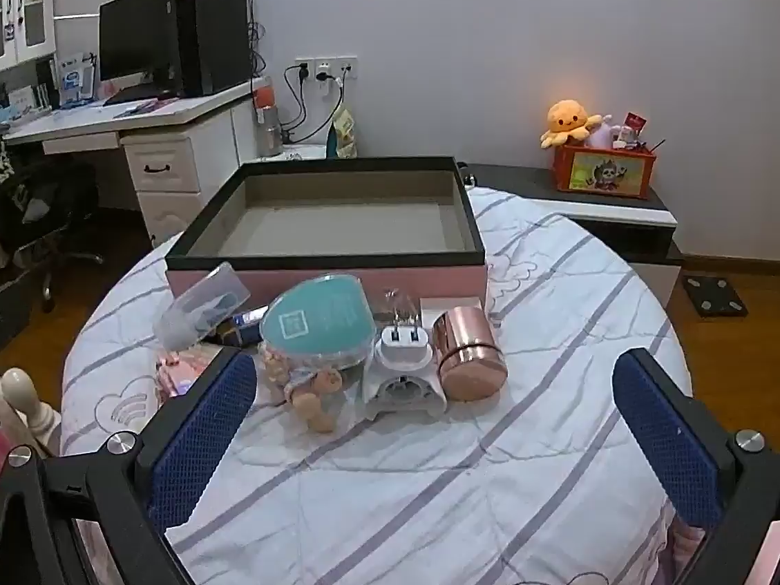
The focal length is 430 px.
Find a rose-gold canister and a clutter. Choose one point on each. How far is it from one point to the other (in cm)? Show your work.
Rose-gold canister: pixel (468, 355), depth ≈ 26.5 cm
Clutter: pixel (568, 121), depth ≈ 127.9 cm
Offset across the image ≈ 59.8 cm
Depth offset = 127.9 - 26.5 = 101.4 cm
Straight-line distance = √(offset across the image² + depth offset²) = √(59.8² + 101.4²) = 117.7 cm
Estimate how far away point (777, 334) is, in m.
1.259
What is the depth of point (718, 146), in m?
1.391
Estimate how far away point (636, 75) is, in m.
1.331
